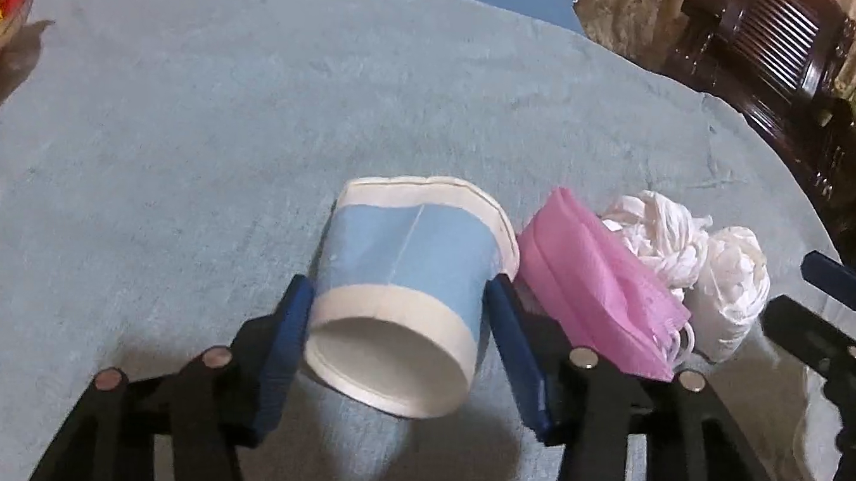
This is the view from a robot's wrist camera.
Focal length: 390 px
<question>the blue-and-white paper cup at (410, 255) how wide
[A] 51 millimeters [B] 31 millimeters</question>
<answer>[A]</answer>
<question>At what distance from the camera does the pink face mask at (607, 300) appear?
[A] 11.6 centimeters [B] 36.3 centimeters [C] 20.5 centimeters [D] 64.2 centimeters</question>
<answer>[A]</answer>
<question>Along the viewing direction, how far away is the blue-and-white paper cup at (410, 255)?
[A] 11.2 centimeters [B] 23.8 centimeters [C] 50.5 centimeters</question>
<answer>[A]</answer>
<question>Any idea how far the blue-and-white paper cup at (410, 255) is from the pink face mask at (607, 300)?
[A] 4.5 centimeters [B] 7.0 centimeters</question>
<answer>[B]</answer>
